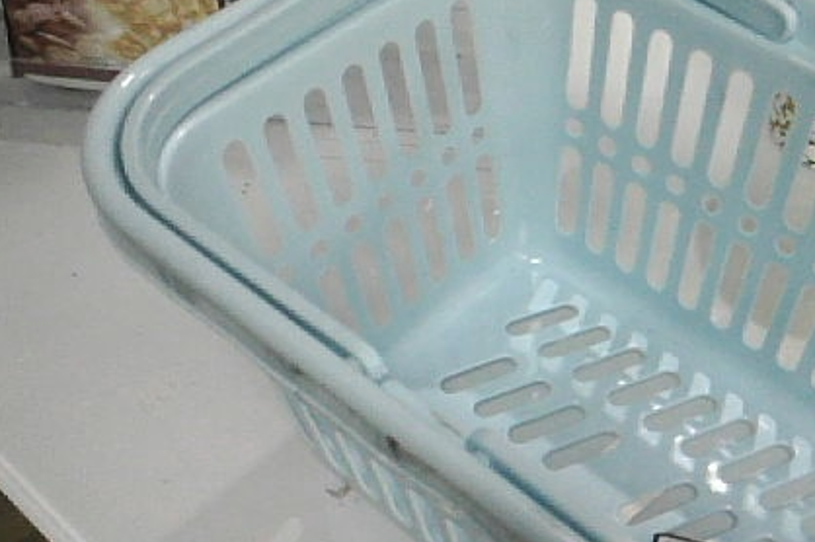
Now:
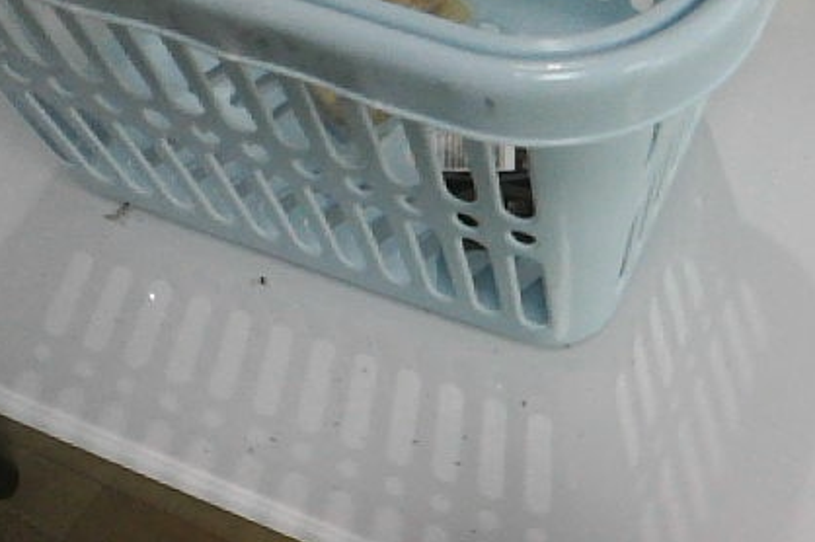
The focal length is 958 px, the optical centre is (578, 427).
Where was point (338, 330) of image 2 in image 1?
out of view
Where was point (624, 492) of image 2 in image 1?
out of view
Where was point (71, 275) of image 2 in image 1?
[278, 540]
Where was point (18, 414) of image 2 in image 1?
out of view
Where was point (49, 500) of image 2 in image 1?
out of view
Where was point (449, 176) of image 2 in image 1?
out of view
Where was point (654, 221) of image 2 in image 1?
out of view
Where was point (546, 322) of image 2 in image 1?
out of view
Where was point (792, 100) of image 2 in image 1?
out of view
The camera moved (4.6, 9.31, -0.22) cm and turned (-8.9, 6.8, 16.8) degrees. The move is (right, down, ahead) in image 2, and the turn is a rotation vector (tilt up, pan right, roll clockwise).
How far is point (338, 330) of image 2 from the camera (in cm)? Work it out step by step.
Same point in image 1: out of view, so can't triangulate
Depth ~ 40.1 cm
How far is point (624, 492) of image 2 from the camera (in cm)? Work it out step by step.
Same point in image 1: out of view, so can't triangulate
Depth ~ 37.1 cm
